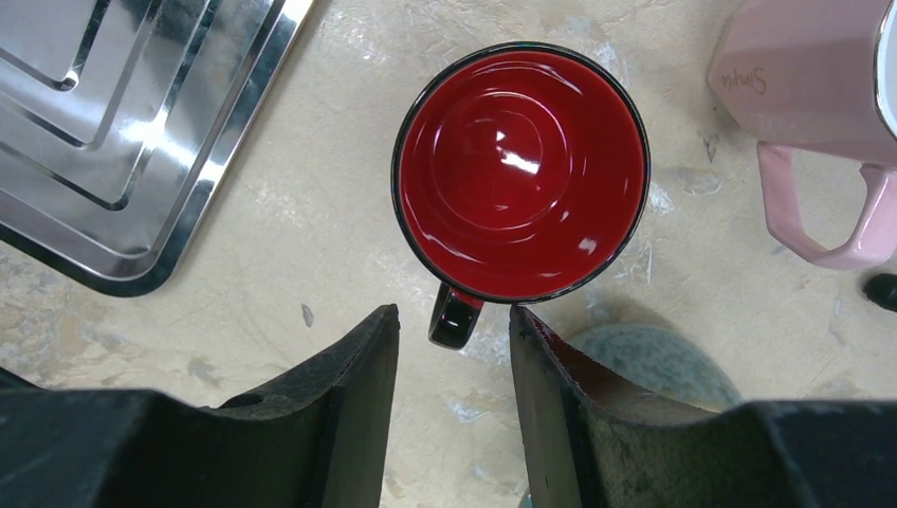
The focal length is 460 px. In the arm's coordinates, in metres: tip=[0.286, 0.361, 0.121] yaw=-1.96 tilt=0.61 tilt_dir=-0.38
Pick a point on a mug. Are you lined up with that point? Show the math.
Mug: pixel (802, 79)
Going straight down, the gripper lands at: (452, 312)
Offset right in the image ≈ 0.114 m
Offset up in the image ≈ 0.083 m
Image right, in the arm's axes = (cos(yaw), sin(yaw)) = (cos(-1.96), sin(-1.96)) = (-0.379, -0.925)
Image up, in the arm's axes = (-sin(yaw), cos(yaw)) = (0.925, -0.379)
Move = offset right · image right + offset up · image up = 0.114 · (-0.379, -0.925) + 0.083 · (0.925, -0.379) = (0.034, -0.137) m
Goal = tip + move = (0.286, 0.361) + (0.034, -0.137) = (0.320, 0.224) m
Length of the move = √(0.034² + (-0.137)²) = 0.141 m
Lined up (within 0.02 m)? 0.141 ≥ 0.02, so no
